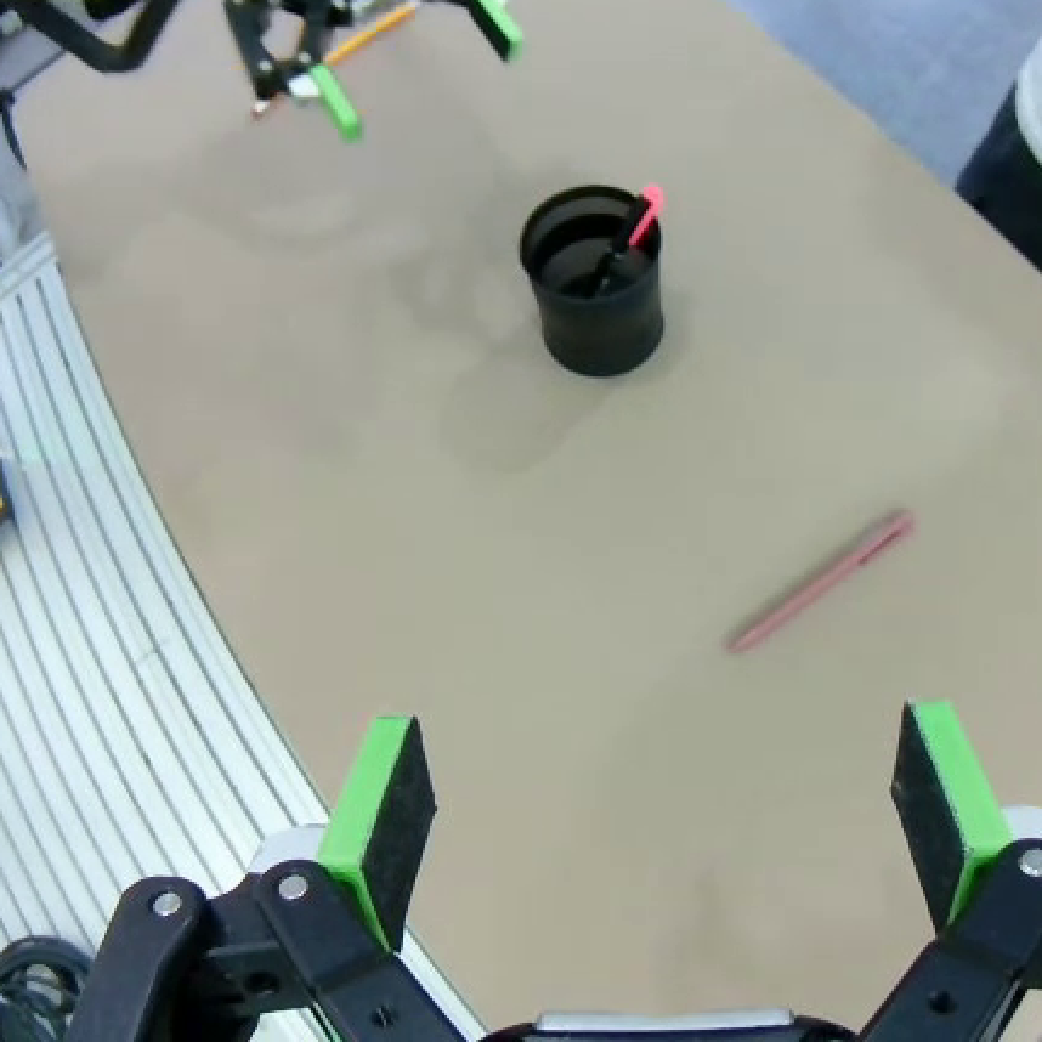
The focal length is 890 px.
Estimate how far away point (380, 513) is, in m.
0.552
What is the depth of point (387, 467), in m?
0.563
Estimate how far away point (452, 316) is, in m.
0.597
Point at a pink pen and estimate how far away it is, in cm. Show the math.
Location: (895, 530)
Endpoints: (729, 649), (909, 518)
Apparent size = √((909 - 729)² + (649 - 518)²) = 223 px
Physical size ≈ 13.9 cm
Distance = focal length × physical size / apparent size = 890 × 13.9 / 223 = 55.5 cm
